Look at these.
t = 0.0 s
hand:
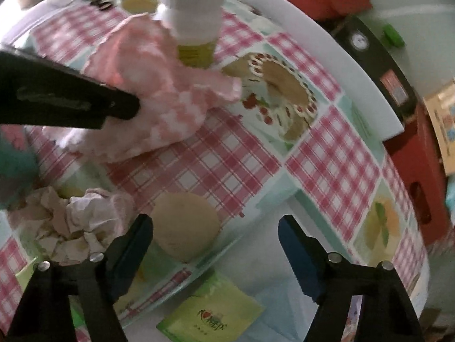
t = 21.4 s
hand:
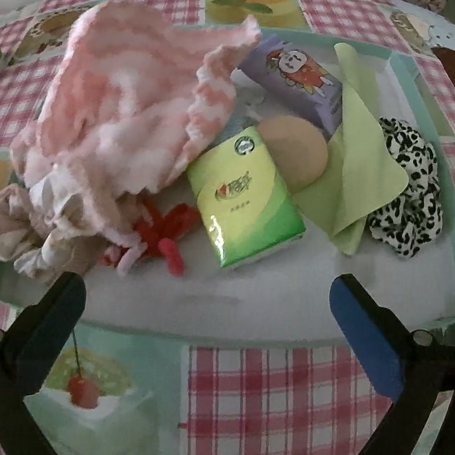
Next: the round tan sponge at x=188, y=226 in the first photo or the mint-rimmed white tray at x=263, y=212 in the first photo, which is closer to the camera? The round tan sponge, it seems.
